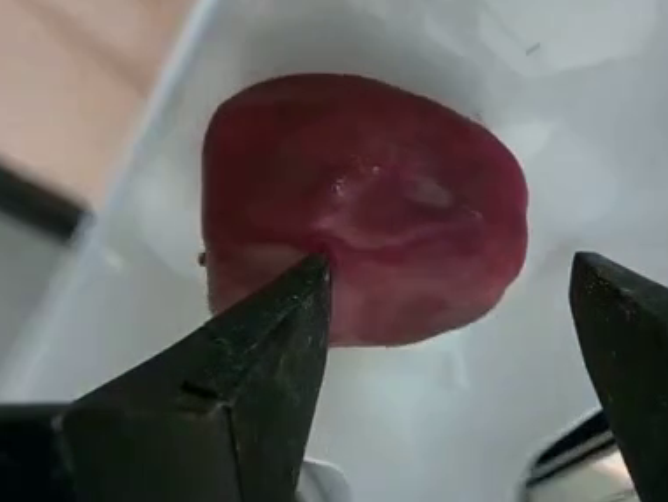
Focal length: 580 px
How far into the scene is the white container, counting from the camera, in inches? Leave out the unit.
5.8
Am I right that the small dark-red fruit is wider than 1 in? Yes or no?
Yes.
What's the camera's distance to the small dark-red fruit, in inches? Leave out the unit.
4.6
